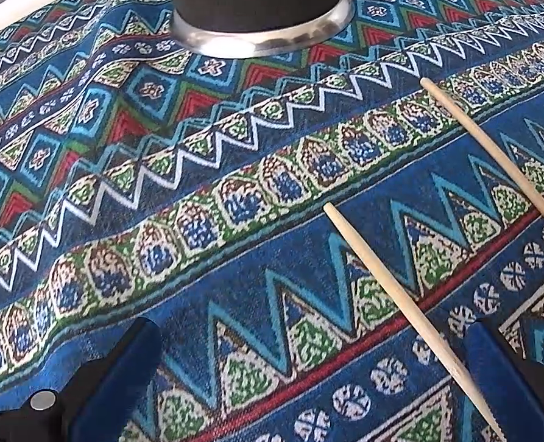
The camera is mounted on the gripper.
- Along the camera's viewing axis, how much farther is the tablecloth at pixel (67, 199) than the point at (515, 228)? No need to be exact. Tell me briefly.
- My estimate is 24mm.
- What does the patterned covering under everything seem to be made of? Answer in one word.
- Fabric
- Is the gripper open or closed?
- It is open
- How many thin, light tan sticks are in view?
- Two sticks
